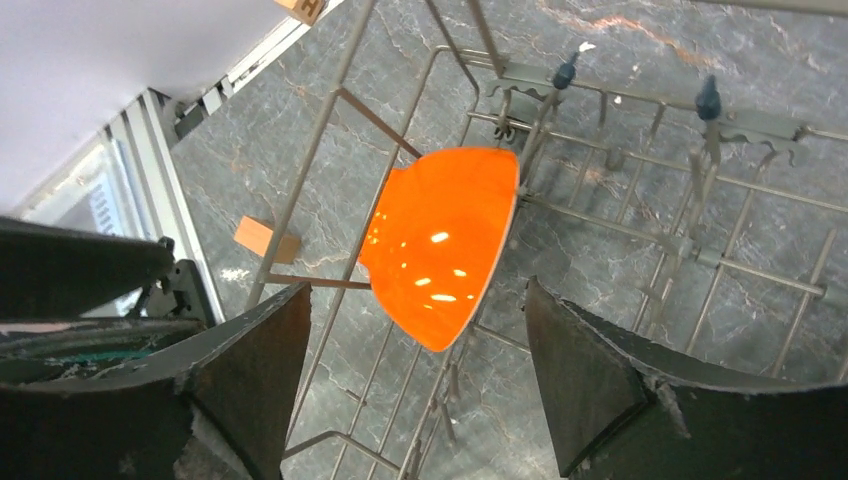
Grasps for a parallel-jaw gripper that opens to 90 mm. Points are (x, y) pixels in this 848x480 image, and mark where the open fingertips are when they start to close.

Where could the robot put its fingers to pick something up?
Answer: [[652, 280], [675, 226]]

